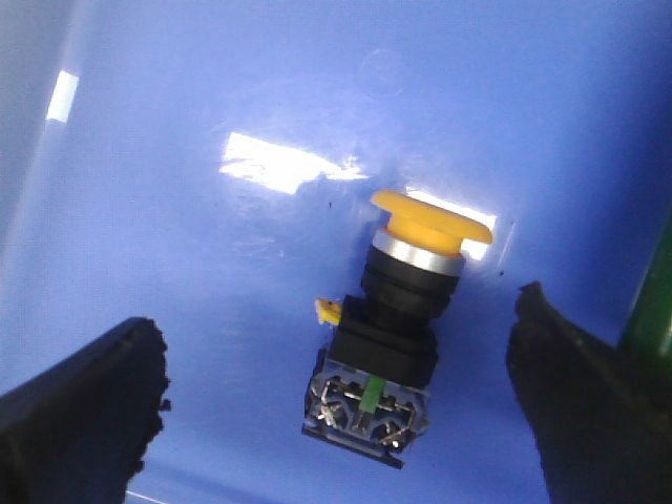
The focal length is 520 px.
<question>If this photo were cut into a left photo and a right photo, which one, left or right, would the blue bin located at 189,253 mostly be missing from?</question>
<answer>right</answer>
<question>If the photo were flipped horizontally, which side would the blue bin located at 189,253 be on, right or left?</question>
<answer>right</answer>
